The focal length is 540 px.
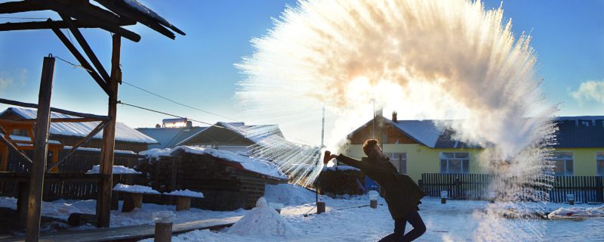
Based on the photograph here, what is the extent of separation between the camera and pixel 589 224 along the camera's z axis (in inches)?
539

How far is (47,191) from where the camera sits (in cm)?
1539

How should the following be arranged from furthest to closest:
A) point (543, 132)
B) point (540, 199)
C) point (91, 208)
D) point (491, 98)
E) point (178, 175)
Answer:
point (543, 132)
point (540, 199)
point (491, 98)
point (178, 175)
point (91, 208)

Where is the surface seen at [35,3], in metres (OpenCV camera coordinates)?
(-4.12, -1.81, 8.27)

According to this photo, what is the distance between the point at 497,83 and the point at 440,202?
8.94m

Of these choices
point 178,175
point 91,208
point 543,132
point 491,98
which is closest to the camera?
point 91,208

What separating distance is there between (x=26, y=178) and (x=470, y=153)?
3085 cm

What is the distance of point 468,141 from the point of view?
1421 inches

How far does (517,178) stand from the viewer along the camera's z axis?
107ft

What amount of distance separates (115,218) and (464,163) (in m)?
28.0

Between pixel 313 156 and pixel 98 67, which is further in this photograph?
pixel 313 156

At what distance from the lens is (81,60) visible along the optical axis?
10.7 meters

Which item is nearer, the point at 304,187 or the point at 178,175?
the point at 178,175

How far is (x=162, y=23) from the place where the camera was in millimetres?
9578

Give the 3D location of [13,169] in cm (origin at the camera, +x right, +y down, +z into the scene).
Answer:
(-892, 150, 1653)

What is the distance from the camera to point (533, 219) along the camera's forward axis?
52.3 ft

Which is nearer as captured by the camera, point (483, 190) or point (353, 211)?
point (353, 211)

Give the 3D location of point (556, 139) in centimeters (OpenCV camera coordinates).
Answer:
(1647, 120, 3472)

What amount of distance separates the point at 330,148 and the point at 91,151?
18740 mm

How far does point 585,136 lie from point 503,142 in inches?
333

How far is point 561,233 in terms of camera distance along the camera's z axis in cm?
1173

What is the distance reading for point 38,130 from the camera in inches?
256

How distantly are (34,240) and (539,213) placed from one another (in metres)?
16.4
